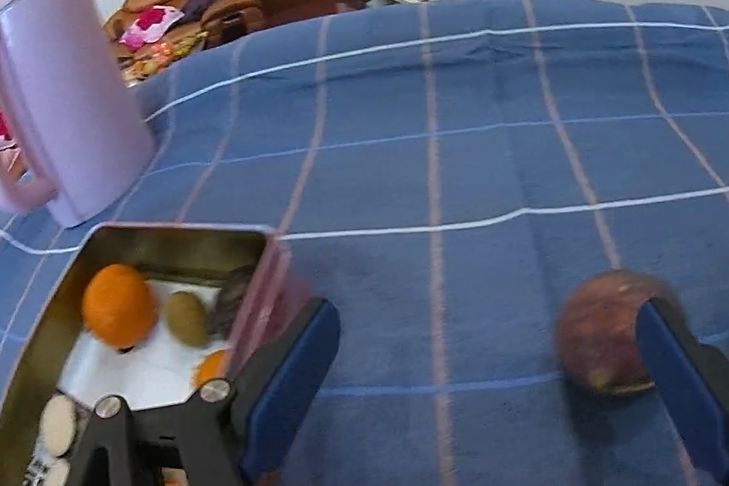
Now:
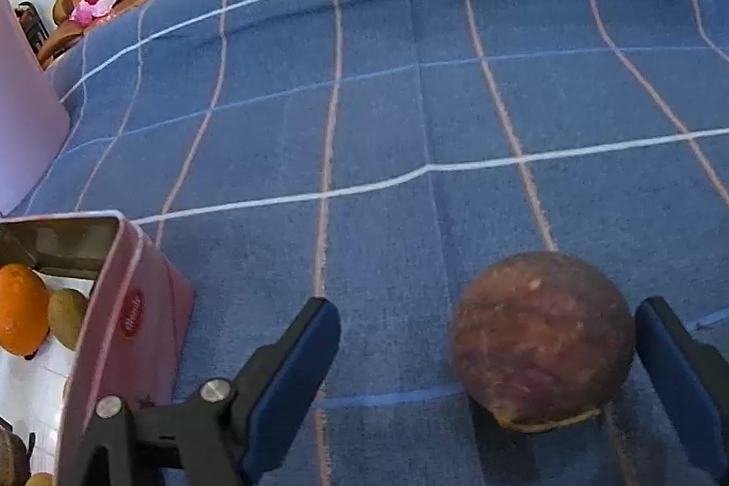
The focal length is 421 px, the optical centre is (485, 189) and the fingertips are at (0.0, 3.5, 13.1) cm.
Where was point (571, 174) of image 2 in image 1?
[635, 218]
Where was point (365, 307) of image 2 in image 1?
[477, 315]
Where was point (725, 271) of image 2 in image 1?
out of view
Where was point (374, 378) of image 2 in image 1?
[487, 368]
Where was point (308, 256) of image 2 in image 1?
[425, 275]
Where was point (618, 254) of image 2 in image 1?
[672, 280]
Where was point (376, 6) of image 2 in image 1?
[465, 69]
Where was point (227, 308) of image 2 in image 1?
[352, 315]
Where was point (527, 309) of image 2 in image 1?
[619, 303]
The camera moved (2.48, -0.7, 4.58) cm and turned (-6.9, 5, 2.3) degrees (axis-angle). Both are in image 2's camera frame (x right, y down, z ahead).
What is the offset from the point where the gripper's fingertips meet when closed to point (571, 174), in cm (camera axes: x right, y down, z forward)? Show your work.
Match in image 1: (635, 218)
Lens distortion: too large to triangulate
Estimated depth ≈ 18.1 cm
Right of the camera = (x - centre x) · depth / focal length = (571 - 485) · 18.1 / 421 = 3.7 cm
Down from the camera = (y - centre y) · depth / focal length = (174 - 189) · 18.1 / 421 = -0.6 cm
Offset = (right, down, depth) - fingertips = (3.7, -0.6, 18.1) - (0.0, 3.5, 13.1) = (3.7, -4.1, 5.0) cm
Is that point where the fingertips would close? no
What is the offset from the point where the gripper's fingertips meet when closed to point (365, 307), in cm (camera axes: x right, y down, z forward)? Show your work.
Match in image 1: (477, 315)
Lens distortion: too large to triangulate
Estimated depth ≈ 13.9 cm
Right of the camera ≈ -4.2 cm
Down from the camera ≈ 4.1 cm
Offset = (right, down, depth) - fingertips = (-4.2, 4.1, 13.9) - (0.0, 3.5, 13.1) = (-4.2, 0.6, 0.8) cm
Is that point where the fingertips would close? maybe
